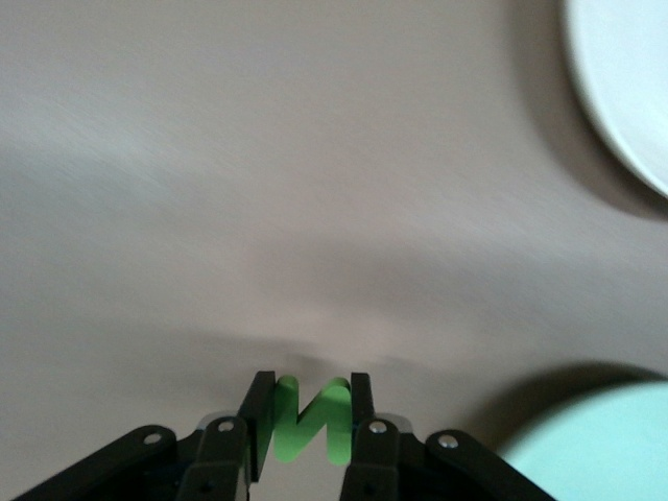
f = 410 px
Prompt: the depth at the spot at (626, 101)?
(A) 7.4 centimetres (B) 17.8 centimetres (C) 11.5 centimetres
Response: (B)

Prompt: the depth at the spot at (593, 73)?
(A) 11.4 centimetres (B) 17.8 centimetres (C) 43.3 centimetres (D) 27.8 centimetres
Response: (B)

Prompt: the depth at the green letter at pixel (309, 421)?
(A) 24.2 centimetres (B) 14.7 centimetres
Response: (B)

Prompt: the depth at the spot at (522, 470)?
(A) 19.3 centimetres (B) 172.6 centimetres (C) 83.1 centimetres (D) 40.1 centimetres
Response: (A)

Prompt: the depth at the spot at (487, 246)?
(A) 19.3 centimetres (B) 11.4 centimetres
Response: (A)

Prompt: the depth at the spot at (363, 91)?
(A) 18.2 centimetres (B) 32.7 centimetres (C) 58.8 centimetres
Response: (A)

